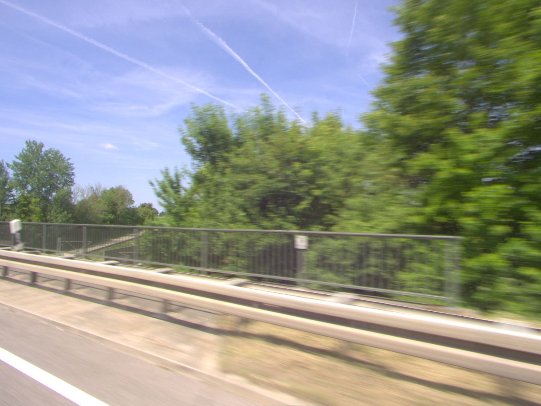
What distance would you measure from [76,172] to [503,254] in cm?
7346

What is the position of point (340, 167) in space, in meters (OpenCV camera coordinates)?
(1.82, -0.88, 8.45)

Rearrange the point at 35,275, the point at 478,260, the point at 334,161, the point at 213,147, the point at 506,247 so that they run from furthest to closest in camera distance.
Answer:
the point at 213,147 → the point at 334,161 → the point at 35,275 → the point at 478,260 → the point at 506,247

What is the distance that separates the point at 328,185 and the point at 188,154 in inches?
194

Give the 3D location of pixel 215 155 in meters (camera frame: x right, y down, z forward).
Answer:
(-1.79, -1.49, 11.05)

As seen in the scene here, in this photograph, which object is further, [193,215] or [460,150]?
[193,215]

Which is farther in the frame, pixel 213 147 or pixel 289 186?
pixel 213 147

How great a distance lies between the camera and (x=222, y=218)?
1037cm

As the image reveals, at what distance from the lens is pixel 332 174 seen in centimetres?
797

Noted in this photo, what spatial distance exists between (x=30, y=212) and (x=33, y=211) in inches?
20.7

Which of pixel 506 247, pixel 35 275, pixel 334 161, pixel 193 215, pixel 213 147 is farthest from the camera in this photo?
pixel 193 215

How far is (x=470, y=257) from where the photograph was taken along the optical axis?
5940mm

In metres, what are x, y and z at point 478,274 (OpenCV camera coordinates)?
(3.61, 1.20, 5.52)

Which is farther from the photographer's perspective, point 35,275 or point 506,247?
point 35,275

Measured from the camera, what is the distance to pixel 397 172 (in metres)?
7.13

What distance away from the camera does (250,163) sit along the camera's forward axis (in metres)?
9.34

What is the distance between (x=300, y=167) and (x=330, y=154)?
0.87 m

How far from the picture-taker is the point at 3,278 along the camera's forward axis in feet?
24.1

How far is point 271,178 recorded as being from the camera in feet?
30.1

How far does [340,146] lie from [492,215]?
15.4 ft

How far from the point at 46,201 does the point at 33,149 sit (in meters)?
9.00

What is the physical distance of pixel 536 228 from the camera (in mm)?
4957

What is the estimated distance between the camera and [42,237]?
11.6 metres
